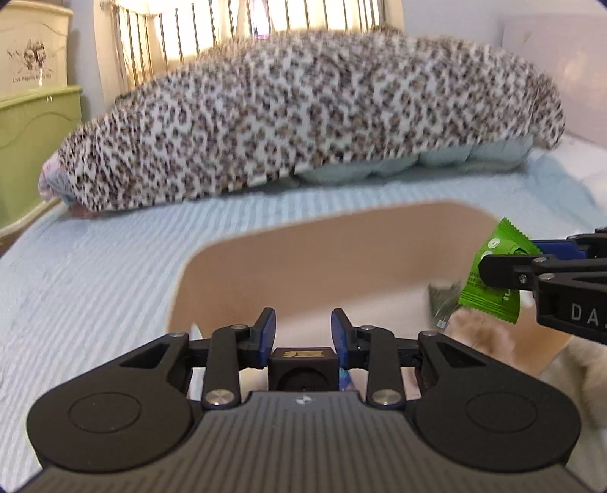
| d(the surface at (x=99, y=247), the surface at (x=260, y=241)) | 45.4 cm. |
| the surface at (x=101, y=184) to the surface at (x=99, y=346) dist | 47.6 cm. |
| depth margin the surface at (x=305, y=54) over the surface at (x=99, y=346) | 23.6 cm. |
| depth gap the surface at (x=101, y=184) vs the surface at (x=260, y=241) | 31.1 cm. |
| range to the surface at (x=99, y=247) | 47.9 cm. |
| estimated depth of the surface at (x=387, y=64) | 49.4 cm. |
